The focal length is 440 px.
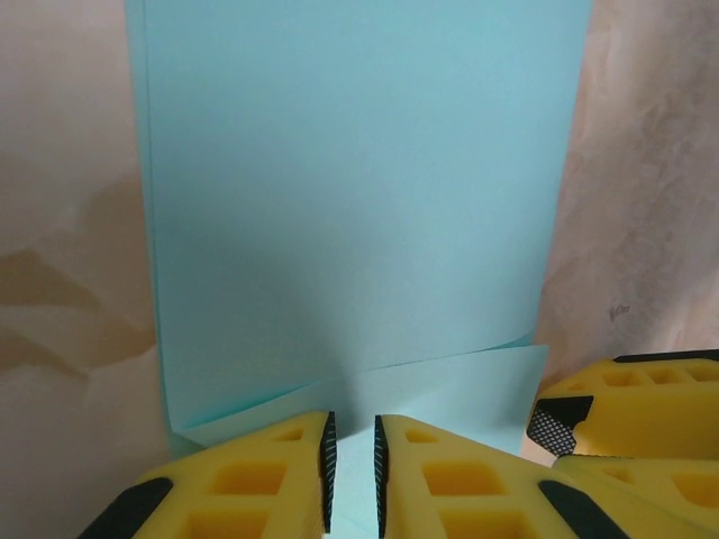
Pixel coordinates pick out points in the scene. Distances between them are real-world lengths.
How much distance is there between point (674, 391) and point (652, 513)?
53 millimetres

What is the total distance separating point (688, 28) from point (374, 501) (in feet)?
0.56

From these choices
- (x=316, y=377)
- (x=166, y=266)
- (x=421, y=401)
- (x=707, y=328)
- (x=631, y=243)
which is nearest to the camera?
(x=166, y=266)

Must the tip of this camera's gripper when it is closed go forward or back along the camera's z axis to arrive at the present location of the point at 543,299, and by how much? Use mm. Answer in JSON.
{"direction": "forward", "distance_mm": 37}

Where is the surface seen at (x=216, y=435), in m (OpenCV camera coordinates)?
(-0.025, 0.029, 0.080)

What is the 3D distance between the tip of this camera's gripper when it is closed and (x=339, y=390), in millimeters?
10

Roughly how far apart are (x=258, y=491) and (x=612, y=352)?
0.15 m

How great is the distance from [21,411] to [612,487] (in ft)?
0.36

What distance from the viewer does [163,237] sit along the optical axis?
0.218ft

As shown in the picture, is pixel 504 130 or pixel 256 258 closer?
pixel 256 258

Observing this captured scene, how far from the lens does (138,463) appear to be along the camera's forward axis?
0.240 feet

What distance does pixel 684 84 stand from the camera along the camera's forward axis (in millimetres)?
148

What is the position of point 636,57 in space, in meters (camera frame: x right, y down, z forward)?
(0.083, -0.063, 0.127)

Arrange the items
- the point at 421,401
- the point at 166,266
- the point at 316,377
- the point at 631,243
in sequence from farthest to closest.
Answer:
the point at 631,243, the point at 421,401, the point at 316,377, the point at 166,266

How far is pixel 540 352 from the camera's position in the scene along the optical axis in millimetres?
135

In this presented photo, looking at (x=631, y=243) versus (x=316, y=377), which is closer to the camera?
(x=316, y=377)

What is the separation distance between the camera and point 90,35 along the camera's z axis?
0.06 meters

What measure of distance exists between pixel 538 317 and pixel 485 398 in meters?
0.03

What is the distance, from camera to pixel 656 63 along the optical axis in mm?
134

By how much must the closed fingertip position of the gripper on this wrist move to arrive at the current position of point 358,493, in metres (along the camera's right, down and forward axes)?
(0.001, 0.019, 0.012)

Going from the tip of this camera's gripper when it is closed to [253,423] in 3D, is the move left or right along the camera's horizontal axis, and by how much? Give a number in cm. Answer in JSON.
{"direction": "left", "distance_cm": 2.0}

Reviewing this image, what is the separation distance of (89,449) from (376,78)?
0.08 m

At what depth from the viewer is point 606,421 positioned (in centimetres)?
13.1

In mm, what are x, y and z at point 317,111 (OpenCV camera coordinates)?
(-6, -28, 75)

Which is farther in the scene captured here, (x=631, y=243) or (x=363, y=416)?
(x=631, y=243)

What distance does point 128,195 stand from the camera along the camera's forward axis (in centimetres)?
6.2

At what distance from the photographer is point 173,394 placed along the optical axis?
7.4 cm
